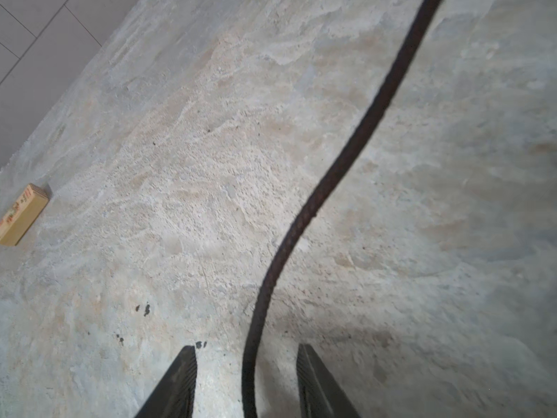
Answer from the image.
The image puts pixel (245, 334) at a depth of 12.0 cm.
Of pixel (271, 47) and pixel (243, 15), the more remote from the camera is pixel (243, 15).
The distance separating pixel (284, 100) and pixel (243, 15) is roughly 12.0 cm.
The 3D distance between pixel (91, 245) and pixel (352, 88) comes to 23.0 cm.
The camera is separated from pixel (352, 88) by 16.1 cm.
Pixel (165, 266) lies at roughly 15.0 cm from the camera.
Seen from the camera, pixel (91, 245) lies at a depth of 18.0 cm.
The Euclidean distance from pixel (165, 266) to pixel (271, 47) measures 18.1 cm.
